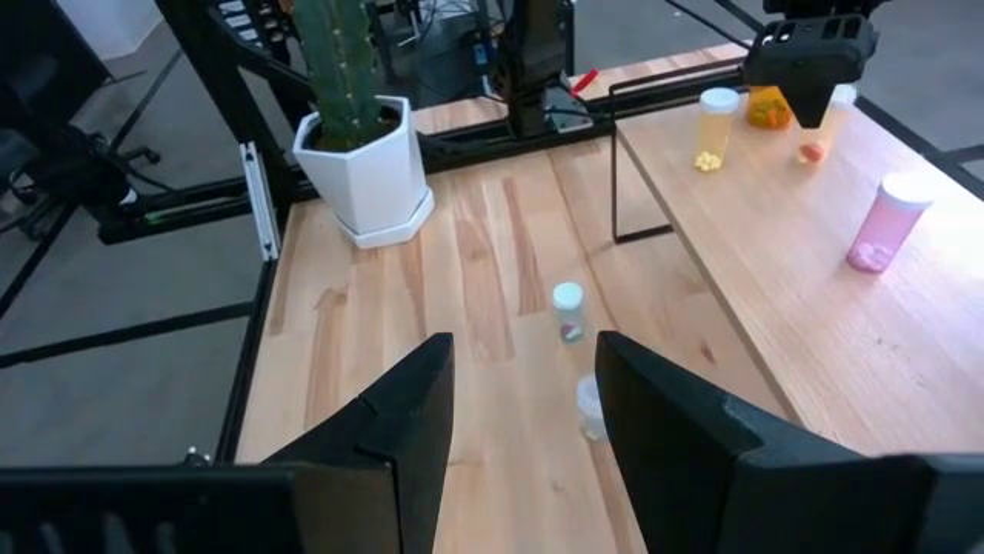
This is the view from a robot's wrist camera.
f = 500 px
What's the distance from my viewpoint to the pink bottle at pixel (903, 199)?
=> 26.9 cm
Estimate the physical length of the pink bottle at pixel (903, 199) from the picture.
=> 6.2 cm
